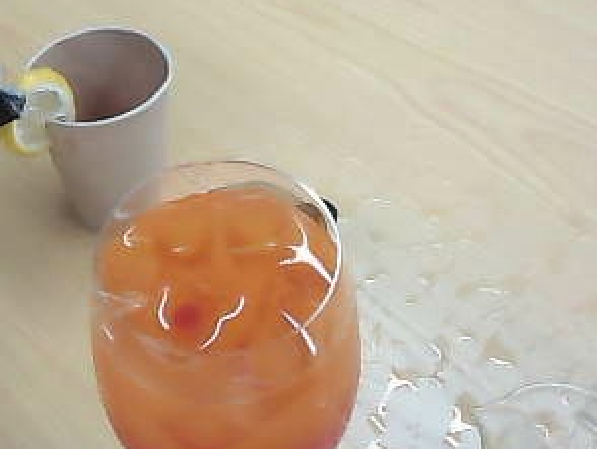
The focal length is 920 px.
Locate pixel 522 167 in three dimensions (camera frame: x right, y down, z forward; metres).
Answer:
(0.123, -0.032, 0.529)

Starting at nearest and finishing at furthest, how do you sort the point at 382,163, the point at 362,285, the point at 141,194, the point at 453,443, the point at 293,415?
the point at 293,415 < the point at 141,194 < the point at 453,443 < the point at 362,285 < the point at 382,163

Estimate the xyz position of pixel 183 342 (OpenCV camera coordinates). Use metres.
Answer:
(-0.029, 0.030, 0.235)

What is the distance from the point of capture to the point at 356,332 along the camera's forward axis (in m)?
0.26

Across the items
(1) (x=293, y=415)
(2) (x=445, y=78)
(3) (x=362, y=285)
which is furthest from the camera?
(2) (x=445, y=78)

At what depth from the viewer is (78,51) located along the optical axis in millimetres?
466

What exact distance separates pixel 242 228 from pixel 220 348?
3.9 cm

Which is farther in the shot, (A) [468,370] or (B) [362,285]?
(B) [362,285]

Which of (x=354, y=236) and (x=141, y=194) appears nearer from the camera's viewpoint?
(x=141, y=194)

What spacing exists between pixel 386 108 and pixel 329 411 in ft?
1.10

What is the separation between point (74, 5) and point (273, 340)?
1.500 ft

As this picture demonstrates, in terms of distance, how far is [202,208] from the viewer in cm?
26.0

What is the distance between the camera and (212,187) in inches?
10.33

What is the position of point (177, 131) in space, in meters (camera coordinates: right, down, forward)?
(-0.072, -0.056, 0.546)

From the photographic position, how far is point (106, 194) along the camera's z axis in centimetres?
46.5

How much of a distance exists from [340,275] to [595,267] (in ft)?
0.90

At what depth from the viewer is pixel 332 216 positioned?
50.4cm

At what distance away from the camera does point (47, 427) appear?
42.3 cm

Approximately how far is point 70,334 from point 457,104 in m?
0.27

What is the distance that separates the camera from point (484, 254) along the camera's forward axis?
1.606ft

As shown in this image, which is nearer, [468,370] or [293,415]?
[293,415]

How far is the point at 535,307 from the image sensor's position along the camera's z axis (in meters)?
0.47

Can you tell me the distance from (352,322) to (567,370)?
226 millimetres
